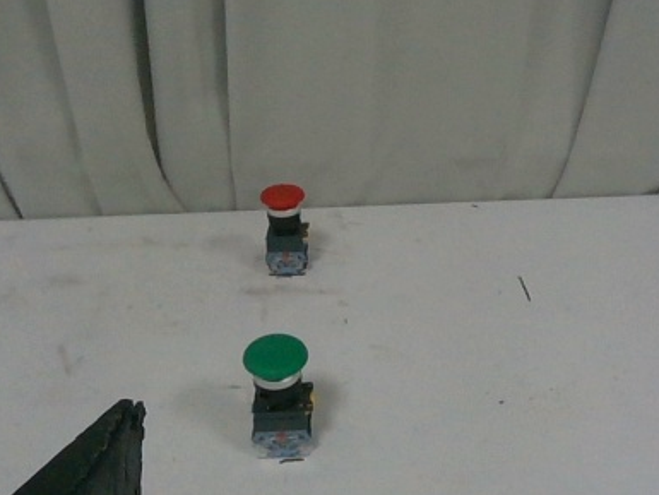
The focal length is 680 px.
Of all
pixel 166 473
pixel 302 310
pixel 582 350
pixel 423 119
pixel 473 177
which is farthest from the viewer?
pixel 473 177

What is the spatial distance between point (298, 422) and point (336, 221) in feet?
1.034

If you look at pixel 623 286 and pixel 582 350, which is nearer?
pixel 582 350

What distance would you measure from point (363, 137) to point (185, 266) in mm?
210

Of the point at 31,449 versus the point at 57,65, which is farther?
the point at 57,65

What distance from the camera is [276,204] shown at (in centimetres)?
57.8

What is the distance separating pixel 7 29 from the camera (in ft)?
1.953

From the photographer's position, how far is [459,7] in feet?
1.939

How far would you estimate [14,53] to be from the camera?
1.996 feet

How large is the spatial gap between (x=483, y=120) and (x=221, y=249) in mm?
282

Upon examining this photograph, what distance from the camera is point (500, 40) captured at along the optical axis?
0.609 meters

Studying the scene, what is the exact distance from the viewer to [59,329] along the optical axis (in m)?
0.558

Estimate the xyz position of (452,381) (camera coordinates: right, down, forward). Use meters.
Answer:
(0.089, 0.096, 0.488)

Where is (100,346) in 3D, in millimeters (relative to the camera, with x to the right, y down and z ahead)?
(-180, 78, 536)

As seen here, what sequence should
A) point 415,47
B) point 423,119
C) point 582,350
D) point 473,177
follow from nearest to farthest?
point 582,350 < point 415,47 < point 423,119 < point 473,177

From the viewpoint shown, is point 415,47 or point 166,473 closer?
point 166,473

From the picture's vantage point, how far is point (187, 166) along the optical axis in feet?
2.234

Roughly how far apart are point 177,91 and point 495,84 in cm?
29.4

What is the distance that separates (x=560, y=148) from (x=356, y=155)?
0.206m

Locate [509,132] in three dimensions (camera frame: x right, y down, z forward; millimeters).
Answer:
(177, -113, 668)

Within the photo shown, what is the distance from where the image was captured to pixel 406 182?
701 mm

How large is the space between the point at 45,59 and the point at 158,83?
0.340ft

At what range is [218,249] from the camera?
25.92 inches
